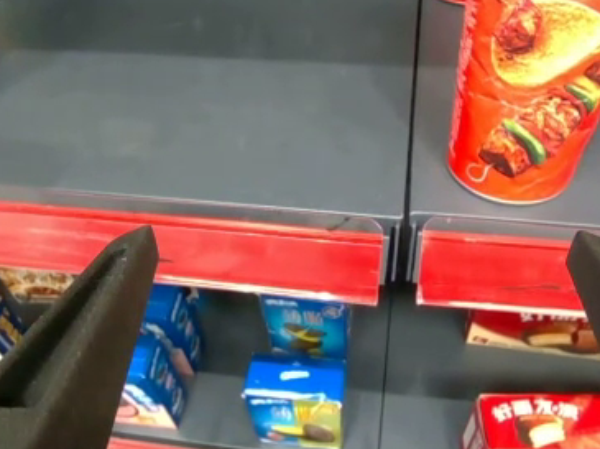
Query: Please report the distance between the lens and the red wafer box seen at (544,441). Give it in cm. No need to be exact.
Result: 49 centimeters
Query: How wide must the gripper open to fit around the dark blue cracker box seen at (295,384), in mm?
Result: 92 millimeters
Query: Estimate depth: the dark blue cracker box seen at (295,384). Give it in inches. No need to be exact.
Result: 20 inches
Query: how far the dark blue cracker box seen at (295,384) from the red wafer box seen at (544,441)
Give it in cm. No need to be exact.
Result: 23 centimeters
